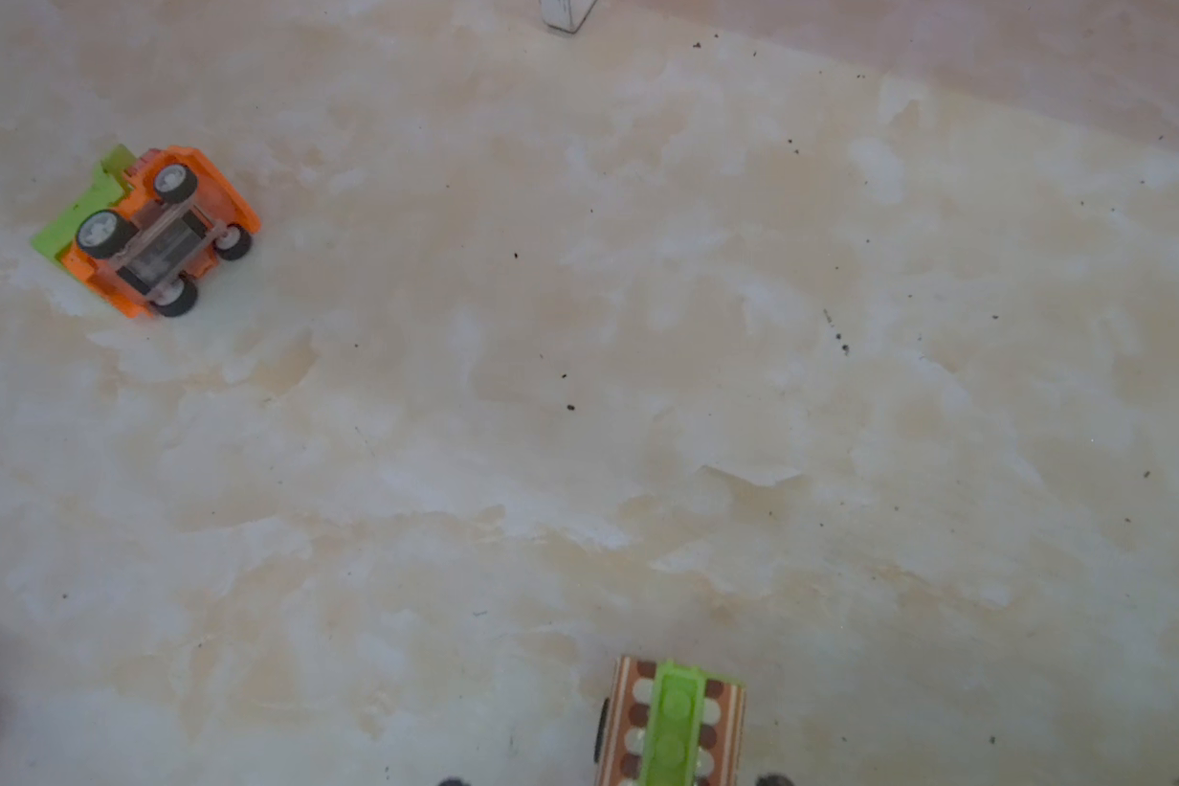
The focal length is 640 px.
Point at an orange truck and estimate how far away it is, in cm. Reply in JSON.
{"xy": [157, 219], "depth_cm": 18.3}
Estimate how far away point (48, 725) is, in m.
0.157
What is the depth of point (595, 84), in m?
0.222
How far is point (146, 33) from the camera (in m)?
0.245
